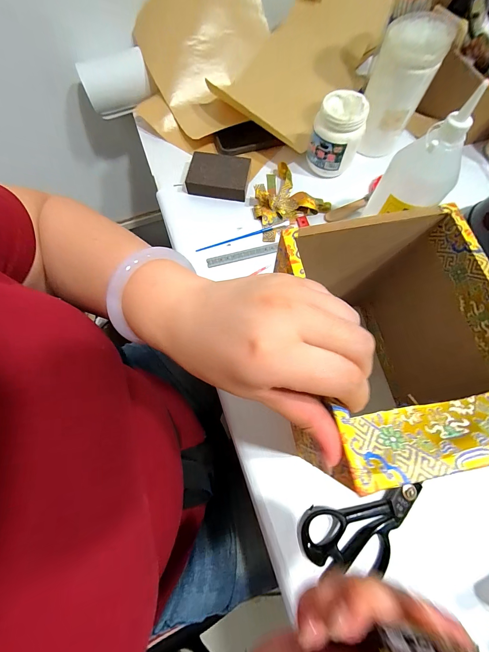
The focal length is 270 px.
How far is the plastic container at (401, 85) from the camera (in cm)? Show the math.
Opposite edges: (435, 13), (359, 152)
Physical size ≈ 24.3 cm
Size in the image = √((435 - 359)² + (152 - 13)²) = 158 px
Distance from the camera = focal length × physical size / size in the image = 270 × 24.3 / 158 = 41.5 cm
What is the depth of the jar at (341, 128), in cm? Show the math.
Opposite edges: (351, 90), (322, 177)
Physical size ≈ 14.5 cm
Size in the image = √((351 - 322)² + (177 - 90)²) = 92 px
Distance from the camera = focal length × physical size / size in the image = 270 × 14.5 / 92 = 42.6 cm
